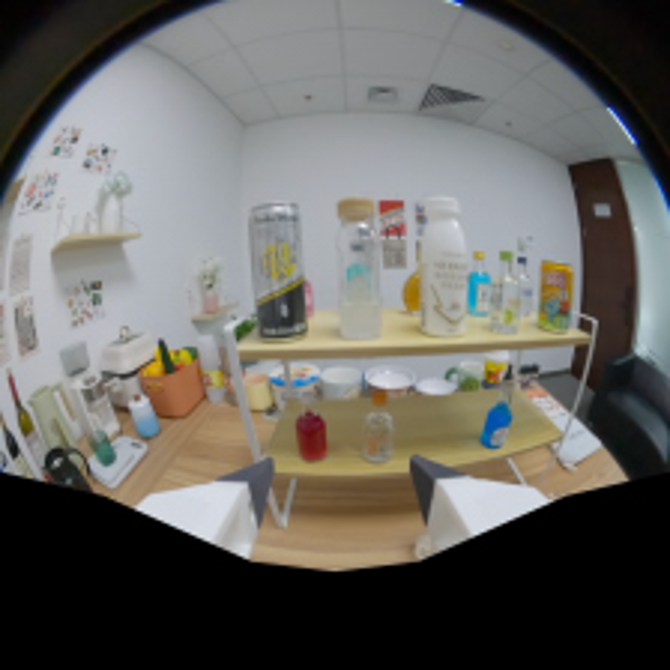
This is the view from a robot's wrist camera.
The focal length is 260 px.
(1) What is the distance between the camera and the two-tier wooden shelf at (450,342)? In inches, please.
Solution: about 9.7 inches
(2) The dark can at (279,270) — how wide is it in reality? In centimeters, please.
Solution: about 4.9 centimeters
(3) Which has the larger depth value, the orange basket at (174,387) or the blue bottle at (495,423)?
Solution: the orange basket
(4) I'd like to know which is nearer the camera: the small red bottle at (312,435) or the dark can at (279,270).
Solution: the dark can
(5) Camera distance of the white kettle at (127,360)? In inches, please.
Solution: about 24.1 inches
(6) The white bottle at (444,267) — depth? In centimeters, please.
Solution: about 23.8 centimeters
